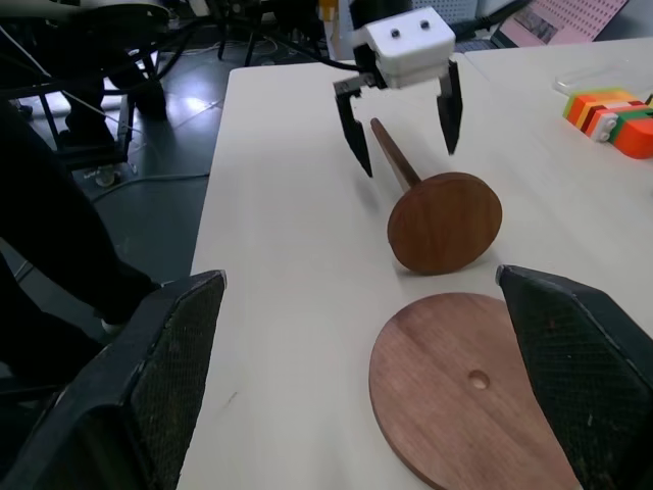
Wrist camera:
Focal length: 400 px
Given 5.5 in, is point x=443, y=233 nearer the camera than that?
No.

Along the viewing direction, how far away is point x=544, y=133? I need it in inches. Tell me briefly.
Maybe 18.5 in.

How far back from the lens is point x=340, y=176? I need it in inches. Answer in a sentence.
That's 16.3 in.

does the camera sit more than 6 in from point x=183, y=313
No.

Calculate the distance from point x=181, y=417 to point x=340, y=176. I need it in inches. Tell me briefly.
Roughly 14.2 in in a straight line.

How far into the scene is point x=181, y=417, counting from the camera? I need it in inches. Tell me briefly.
Looks like 2.8 in.

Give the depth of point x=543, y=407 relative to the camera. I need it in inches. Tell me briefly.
Depth: 3.3 in.

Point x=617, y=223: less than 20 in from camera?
Yes.

